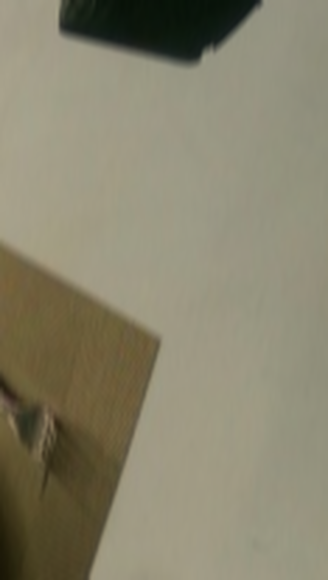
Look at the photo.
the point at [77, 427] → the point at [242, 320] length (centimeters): 10.2
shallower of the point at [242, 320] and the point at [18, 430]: point at [242, 320]
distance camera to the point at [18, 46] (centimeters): 35.0
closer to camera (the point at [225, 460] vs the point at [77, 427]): point at [225, 460]
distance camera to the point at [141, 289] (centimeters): 23.6
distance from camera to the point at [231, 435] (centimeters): 18.9
